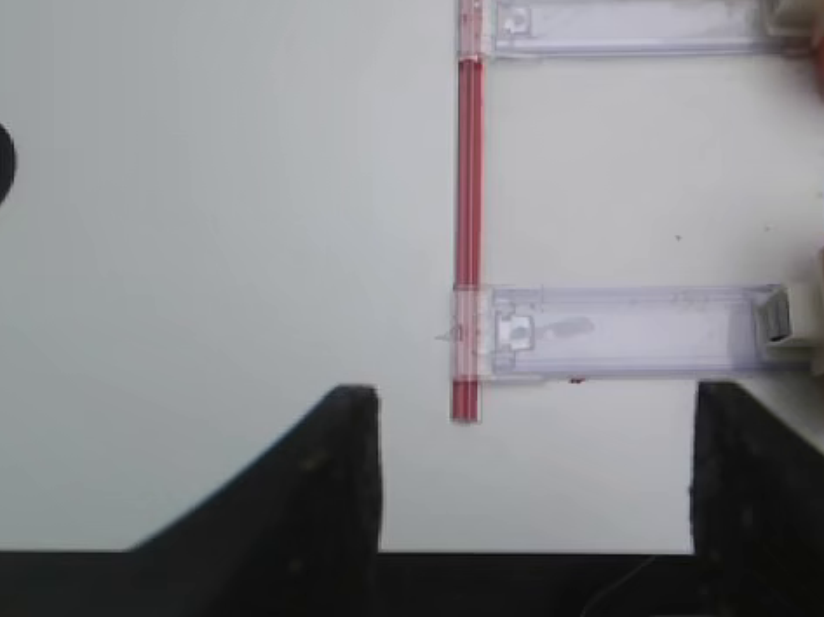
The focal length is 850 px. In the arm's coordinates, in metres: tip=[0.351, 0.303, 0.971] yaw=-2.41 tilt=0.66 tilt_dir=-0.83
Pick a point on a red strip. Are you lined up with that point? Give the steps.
Red strip: at (469, 155)
Spot straight below the gripper: (535, 475)
Error right in the image ≈ -0.028 m
Error up in the image ≈ 0.131 m
Image right, in the arm's axes = (cos(yaw), sin(yaw)) = (cos(-2.41), sin(-2.41)) = (-0.744, -0.668)
Image up, in the arm's axes = (-sin(yaw), cos(yaw)) = (0.668, -0.744)
Move = error right * image right + error up * image up = -0.028 * (-0.744, -0.668) + 0.131 * (0.668, -0.744) = (0.108, -0.079) m
Target = tip + move = (0.351, 0.303) + (0.108, -0.079) = (0.459, 0.224) m
Length of the move = sqrt(0.108^2 + (-0.079)^2) = 0.134 m
Lined up (within 0.02 m)? 0.134 >= 0.02, so no
